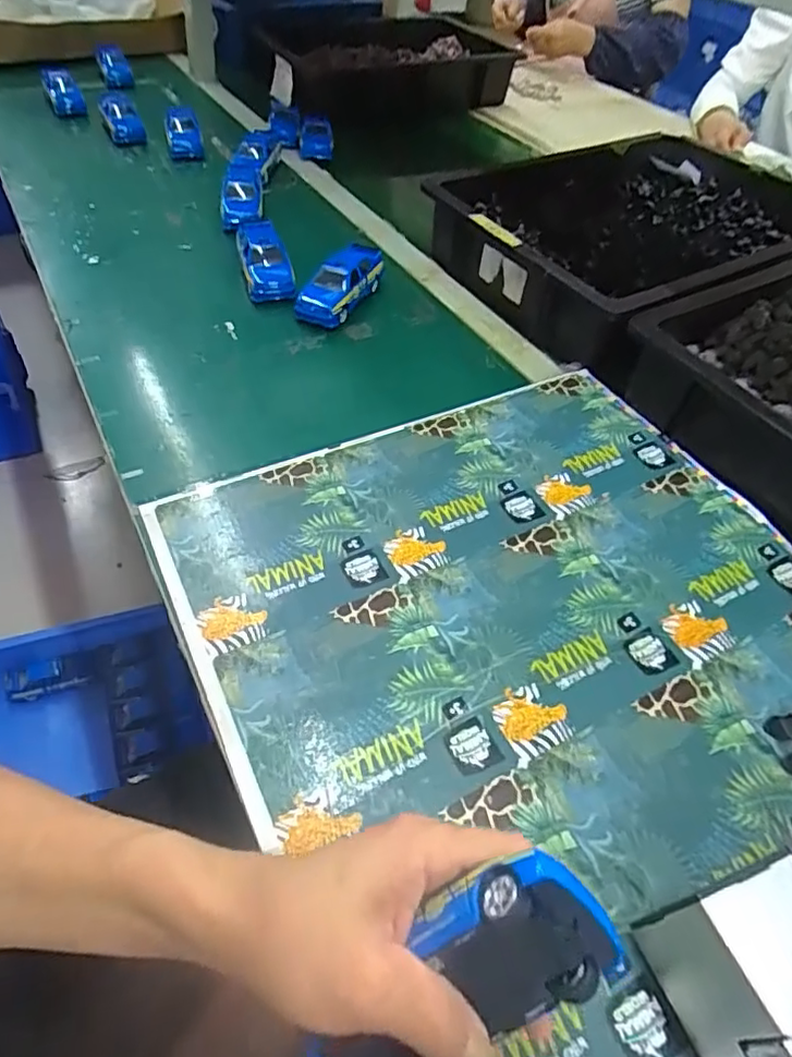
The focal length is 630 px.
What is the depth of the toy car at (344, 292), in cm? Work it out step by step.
Endpoints: (377, 248), (303, 323)
Actual span ≈ 11.8 cm
Span in pixels = √((377 - 303)² + (323 - 248)²) = 105 px
Distance = focal length · actual span / span in pixels = 630 · 11.8 / 105 = 70.8 cm
